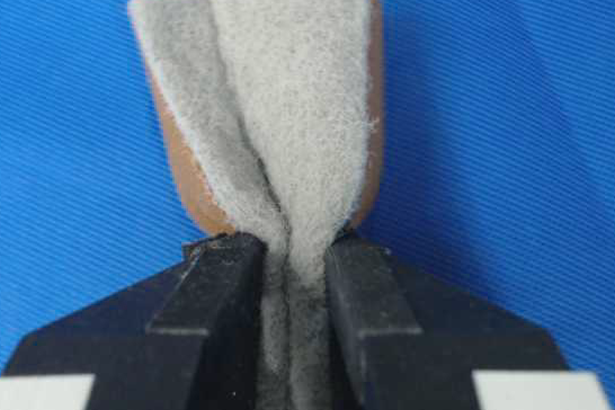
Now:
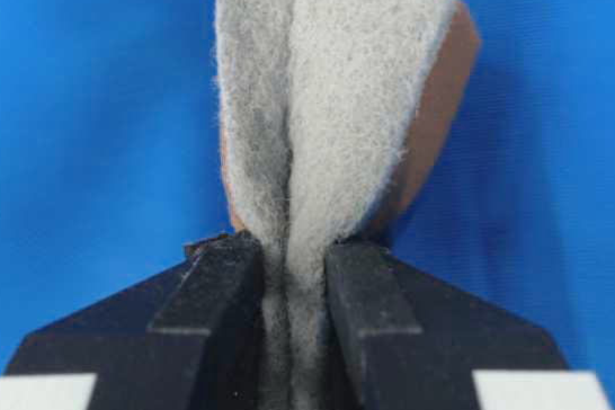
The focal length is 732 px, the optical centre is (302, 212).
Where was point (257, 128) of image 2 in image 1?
moved
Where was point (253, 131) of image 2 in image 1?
moved
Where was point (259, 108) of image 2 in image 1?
moved
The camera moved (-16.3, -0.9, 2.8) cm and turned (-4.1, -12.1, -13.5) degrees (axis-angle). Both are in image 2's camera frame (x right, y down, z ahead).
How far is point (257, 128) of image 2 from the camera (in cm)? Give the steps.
In image 1: it moved, so can't triangulate
Depth by eye ≈ 15.3 cm
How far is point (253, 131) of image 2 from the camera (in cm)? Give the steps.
In image 1: it moved, so can't triangulate
Depth by eye ≈ 15.3 cm
